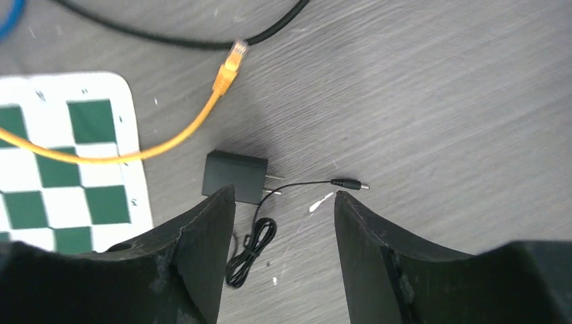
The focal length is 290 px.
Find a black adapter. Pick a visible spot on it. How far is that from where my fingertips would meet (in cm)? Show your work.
Where the fingertips would meet: at (281, 196), depth ≈ 14.9 cm
Black adapter: at (233, 169), depth ≈ 22.9 cm
Ahead = object depth − fingertip depth = 22.9 − 14.9 = 8.0 cm
Right of the fingertips ≈ -4.0 cm
Down from the fingertips ≈ -1.2 cm
Straight-line distance = √(ahead² + right² + down²) = √(8.0² + (-4.0)² + (-1.2)²) = 9.0 cm
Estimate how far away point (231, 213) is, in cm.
14.3
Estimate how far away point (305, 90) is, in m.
0.242
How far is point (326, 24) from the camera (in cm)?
23.2
